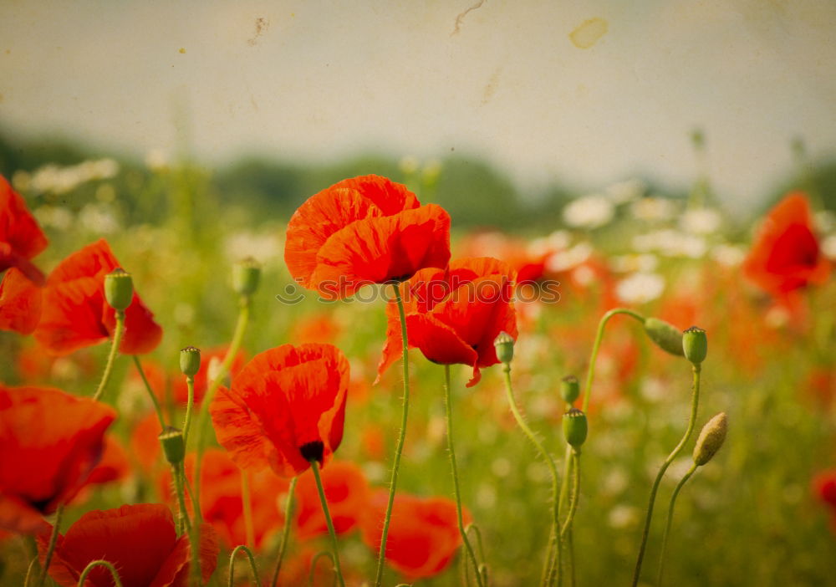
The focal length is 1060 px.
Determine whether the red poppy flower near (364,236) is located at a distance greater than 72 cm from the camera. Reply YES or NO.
NO

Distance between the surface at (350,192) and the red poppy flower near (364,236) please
1.9 cm

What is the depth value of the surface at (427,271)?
41.4 cm

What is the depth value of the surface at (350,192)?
39.9 cm

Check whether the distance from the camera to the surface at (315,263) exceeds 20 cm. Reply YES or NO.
YES

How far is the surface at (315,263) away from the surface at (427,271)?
4.4 cm

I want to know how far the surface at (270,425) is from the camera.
40.0 cm

